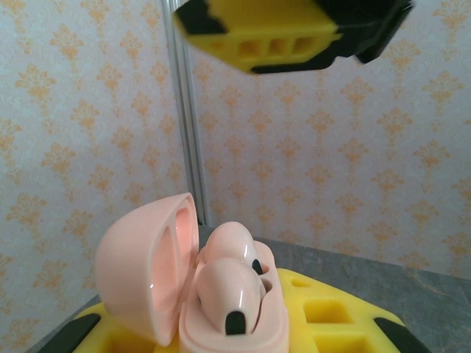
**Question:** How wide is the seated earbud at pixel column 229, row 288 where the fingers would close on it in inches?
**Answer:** approx. 0.6 inches

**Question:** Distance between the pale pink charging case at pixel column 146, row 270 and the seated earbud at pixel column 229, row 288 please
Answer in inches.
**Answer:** approx. 0.7 inches

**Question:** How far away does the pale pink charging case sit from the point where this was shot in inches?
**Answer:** approx. 2.1 inches

